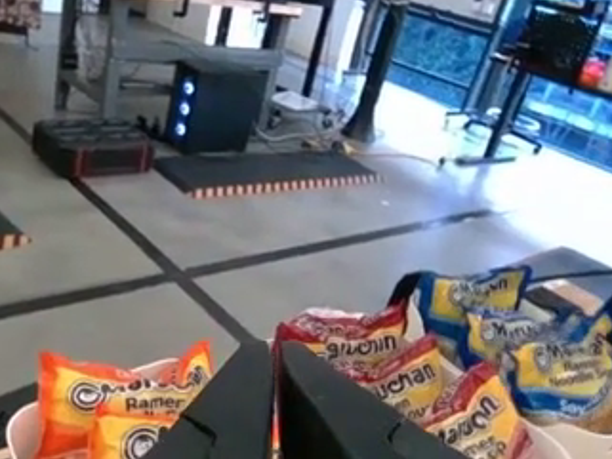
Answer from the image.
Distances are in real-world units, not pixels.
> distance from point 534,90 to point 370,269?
2.64 meters
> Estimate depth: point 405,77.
4.97 meters
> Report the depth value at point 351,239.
2.89 meters
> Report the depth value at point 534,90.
4.65 meters
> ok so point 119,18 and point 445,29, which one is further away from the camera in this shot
point 445,29
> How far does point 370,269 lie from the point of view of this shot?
2.66 meters
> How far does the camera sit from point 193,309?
2.05 meters
